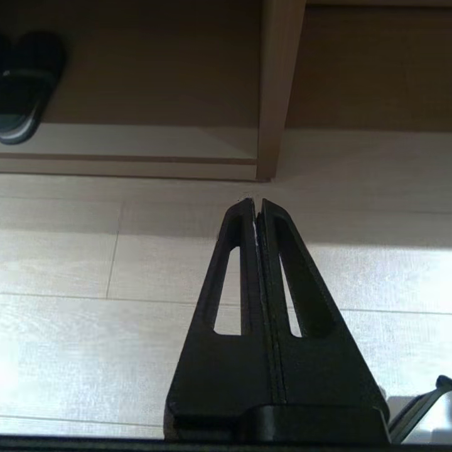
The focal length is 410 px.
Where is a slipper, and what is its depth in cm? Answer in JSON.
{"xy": [36, 60], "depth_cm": 81.7}
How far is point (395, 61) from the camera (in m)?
0.93
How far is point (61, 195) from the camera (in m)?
0.81
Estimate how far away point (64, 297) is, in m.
0.72
